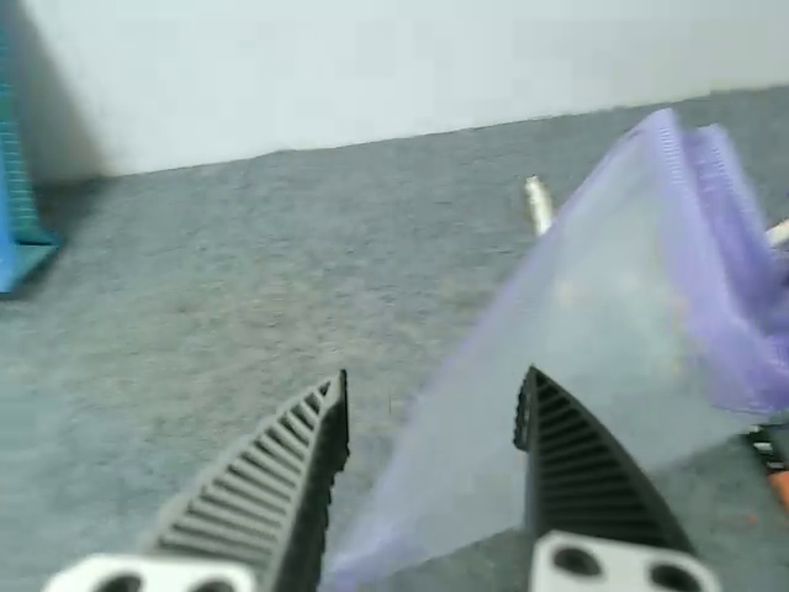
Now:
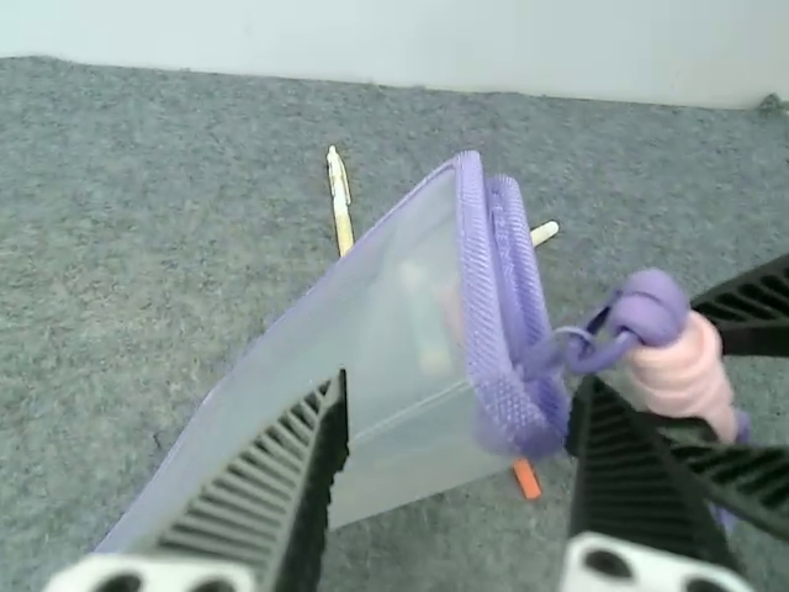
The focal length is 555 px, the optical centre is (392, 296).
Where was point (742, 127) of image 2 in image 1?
out of view
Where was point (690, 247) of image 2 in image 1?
out of view
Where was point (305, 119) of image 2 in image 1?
[501, 159]
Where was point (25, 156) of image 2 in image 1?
[273, 226]
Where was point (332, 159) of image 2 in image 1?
[533, 188]
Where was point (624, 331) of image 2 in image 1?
moved
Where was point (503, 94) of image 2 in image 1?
[716, 97]
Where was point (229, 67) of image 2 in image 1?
[429, 129]
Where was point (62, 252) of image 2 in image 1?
[303, 296]
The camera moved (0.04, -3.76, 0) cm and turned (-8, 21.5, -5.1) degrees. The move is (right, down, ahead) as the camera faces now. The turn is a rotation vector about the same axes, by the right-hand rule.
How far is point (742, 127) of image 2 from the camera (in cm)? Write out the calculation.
In image 1: out of view, so can't triangulate
Depth by eye ≈ 64.7 cm
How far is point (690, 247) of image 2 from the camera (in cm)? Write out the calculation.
In image 1: out of view, so can't triangulate
Depth by eye ≈ 49.7 cm
